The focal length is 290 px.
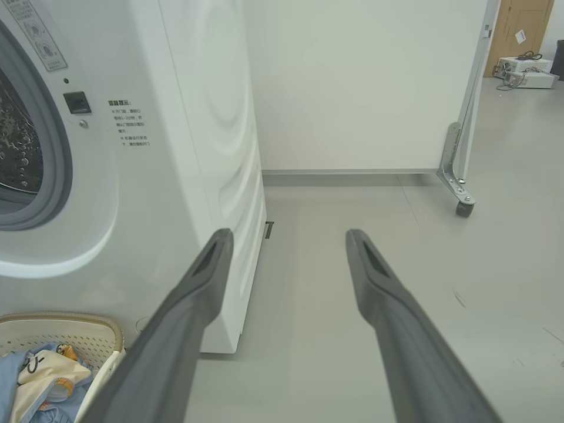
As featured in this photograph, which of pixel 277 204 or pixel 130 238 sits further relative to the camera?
pixel 277 204

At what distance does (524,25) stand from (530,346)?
2.814 m

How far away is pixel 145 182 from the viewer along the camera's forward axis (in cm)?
31.7

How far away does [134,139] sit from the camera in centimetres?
29.2

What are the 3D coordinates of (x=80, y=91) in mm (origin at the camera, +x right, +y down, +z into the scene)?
(-200, -119, 288)

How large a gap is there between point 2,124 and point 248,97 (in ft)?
1.648

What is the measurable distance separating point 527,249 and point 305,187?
0.670 meters

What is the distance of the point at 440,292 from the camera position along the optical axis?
25.05 inches

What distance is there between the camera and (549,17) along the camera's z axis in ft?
7.484

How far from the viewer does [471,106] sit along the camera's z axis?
2.836 feet

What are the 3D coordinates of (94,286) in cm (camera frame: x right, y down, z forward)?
(-28.0, 11.2, 41.6)

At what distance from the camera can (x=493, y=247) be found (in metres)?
0.751

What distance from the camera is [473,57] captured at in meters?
0.787

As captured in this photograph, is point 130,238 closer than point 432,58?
Yes

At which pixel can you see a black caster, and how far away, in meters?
(463, 209), 0.852 meters

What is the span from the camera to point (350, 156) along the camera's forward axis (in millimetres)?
951

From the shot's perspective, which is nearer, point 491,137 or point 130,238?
point 130,238

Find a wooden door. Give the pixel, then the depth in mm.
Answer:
[519,30], 2299 mm

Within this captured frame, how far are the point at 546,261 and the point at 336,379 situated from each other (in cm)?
61.2

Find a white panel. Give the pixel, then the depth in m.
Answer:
(361, 89), 0.843 m
